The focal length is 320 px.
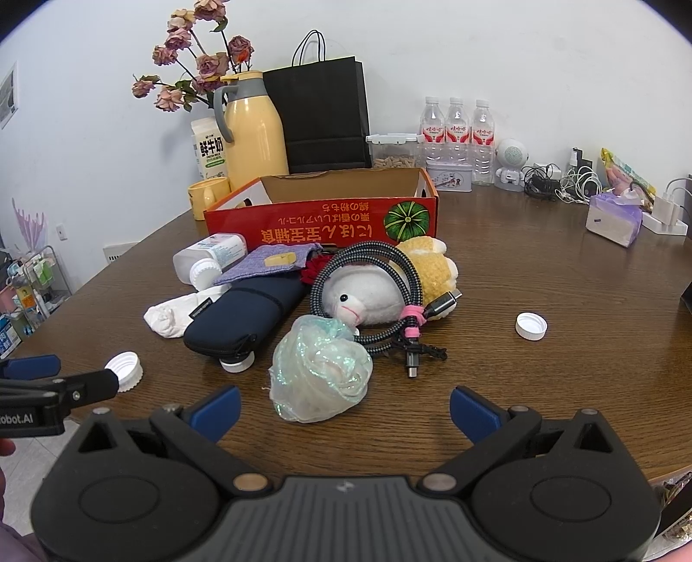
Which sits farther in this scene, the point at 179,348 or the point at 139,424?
the point at 179,348

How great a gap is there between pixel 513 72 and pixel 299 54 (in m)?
0.565

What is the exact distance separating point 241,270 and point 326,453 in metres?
0.249

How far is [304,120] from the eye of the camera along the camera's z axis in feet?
2.209

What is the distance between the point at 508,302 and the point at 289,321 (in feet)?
0.730

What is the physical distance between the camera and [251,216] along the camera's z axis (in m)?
0.420

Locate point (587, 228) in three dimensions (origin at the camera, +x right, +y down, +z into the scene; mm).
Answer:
(453, -157, 463)

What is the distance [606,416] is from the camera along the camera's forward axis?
173mm

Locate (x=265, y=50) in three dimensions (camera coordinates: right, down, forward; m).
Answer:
(-0.224, -0.724, 0.650)

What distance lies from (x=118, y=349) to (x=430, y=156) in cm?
75.2

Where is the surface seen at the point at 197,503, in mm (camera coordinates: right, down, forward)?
(-27, 35, 46)

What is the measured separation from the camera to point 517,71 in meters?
0.563

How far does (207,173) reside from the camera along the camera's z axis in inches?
27.93

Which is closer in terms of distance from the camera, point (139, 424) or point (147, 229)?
point (139, 424)

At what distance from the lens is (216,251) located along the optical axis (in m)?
0.373

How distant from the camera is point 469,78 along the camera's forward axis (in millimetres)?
611

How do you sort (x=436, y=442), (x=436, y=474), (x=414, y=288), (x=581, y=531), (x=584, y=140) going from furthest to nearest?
(x=584, y=140) > (x=414, y=288) > (x=436, y=442) > (x=436, y=474) > (x=581, y=531)

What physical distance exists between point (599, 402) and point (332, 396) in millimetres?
205

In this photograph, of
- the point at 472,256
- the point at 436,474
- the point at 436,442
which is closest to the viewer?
the point at 436,474

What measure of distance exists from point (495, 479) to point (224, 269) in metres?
0.390

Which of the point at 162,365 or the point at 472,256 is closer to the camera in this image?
the point at 162,365

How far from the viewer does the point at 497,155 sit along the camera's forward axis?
2.226 feet

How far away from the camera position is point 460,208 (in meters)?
0.570
